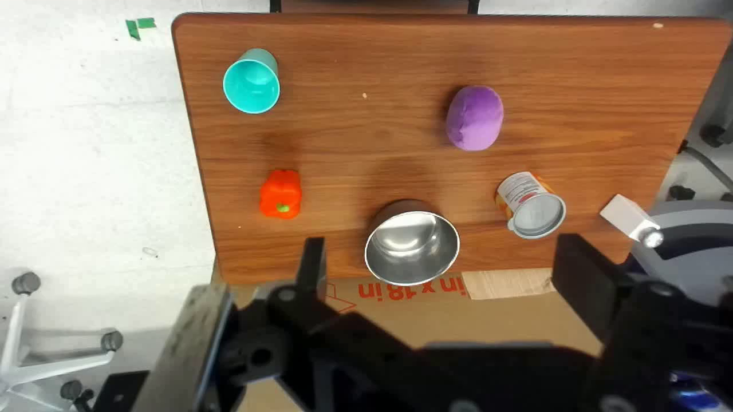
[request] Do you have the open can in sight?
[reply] Yep.
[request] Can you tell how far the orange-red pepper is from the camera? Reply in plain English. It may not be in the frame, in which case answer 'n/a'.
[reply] The camera depth at the orange-red pepper is 460 mm.
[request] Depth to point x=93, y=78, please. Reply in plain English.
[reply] Looking through the camera, point x=93, y=78 is about 1153 mm away.
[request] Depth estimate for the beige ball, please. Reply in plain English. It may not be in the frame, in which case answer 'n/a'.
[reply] n/a
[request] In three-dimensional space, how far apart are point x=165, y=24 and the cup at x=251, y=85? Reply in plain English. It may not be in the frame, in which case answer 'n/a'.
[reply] Going straight from point x=165, y=24 to the cup at x=251, y=85 covers 905 mm.
